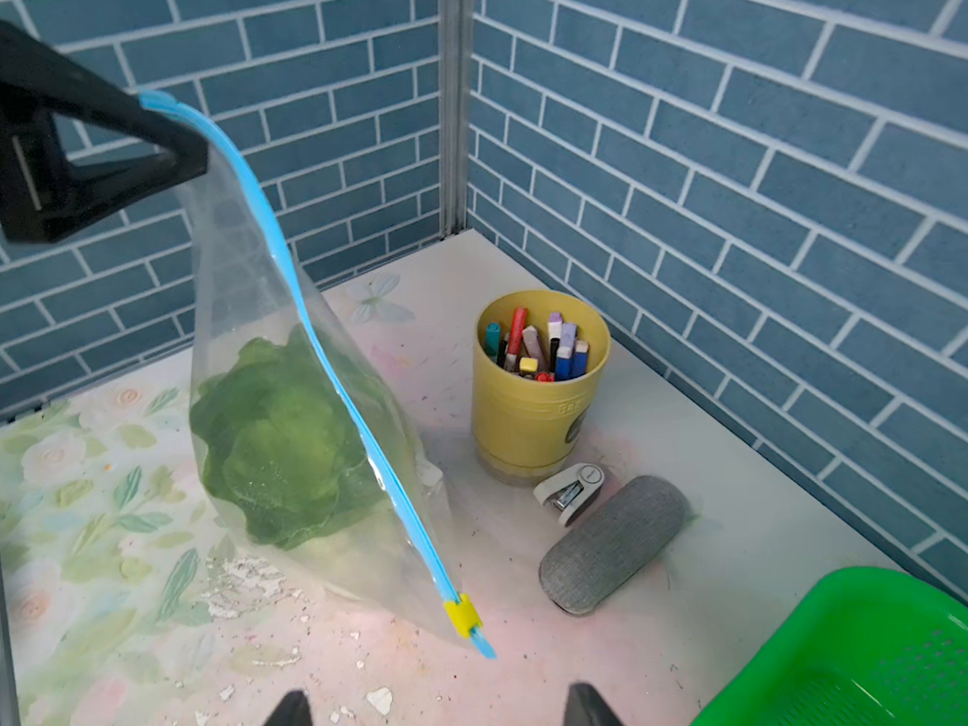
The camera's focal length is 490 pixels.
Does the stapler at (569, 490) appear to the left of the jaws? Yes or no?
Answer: no
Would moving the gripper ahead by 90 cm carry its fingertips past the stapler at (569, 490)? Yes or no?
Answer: yes
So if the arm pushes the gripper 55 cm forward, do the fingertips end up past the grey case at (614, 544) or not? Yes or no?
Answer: yes
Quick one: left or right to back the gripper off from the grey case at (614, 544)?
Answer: left
